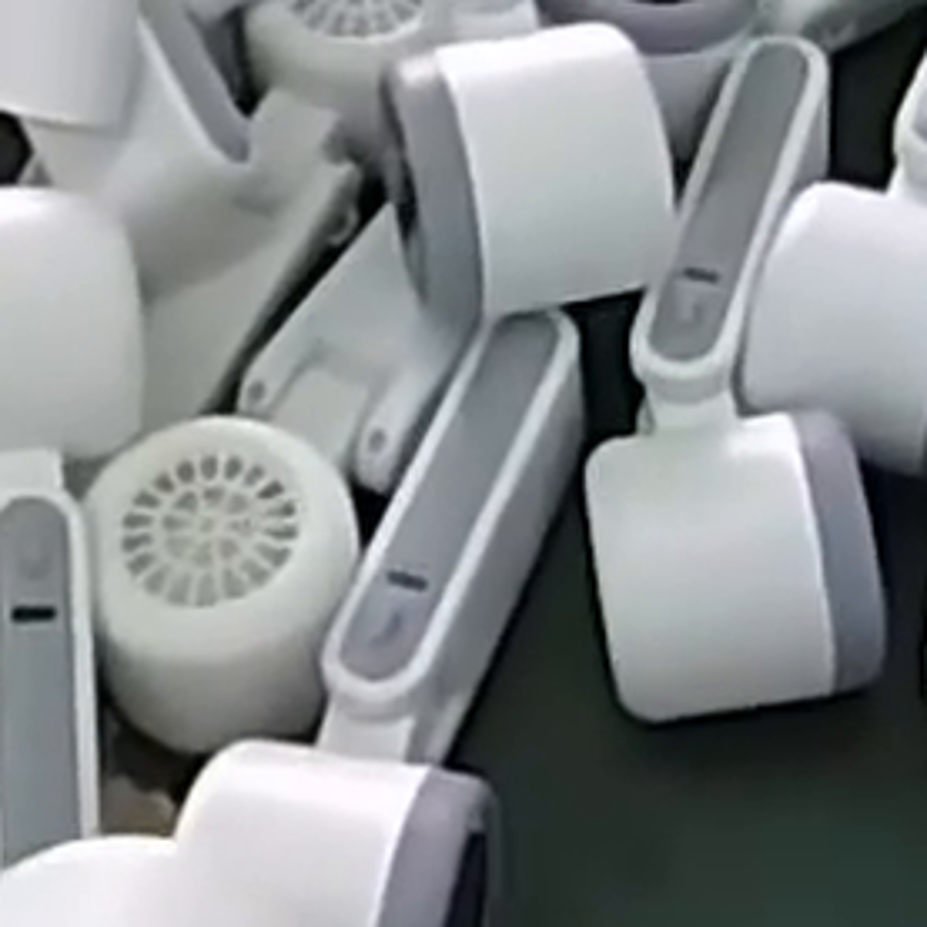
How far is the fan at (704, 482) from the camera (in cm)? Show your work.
Edges: (746, 45), (816, 700)
Actual span ~ 14.3 cm
Span in the image = sqrt((816 - 746)**2 + (700 - 45)**2) = 659 px
Focal length ~ 2550 px
Depth = focal length * actual span / span in the image = 2550 * 14.3 / 659 = 55.3 cm
